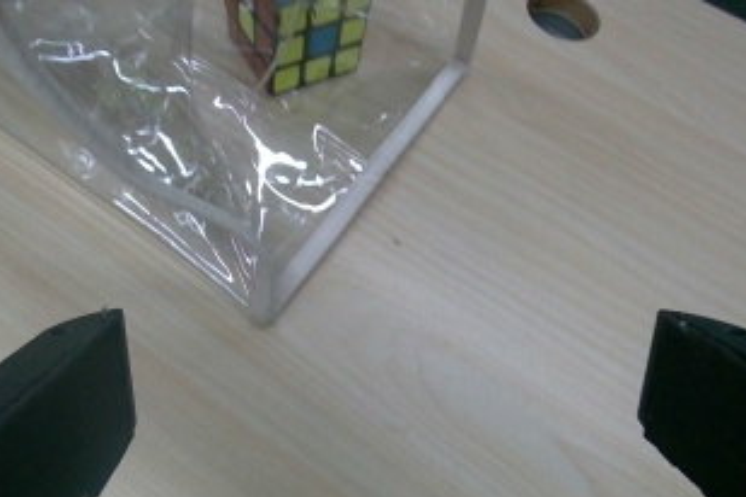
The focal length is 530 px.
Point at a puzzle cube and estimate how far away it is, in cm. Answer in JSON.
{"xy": [298, 37], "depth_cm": 25.7}
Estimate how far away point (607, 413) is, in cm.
23.3
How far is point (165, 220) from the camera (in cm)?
24.7
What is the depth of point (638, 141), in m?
0.305
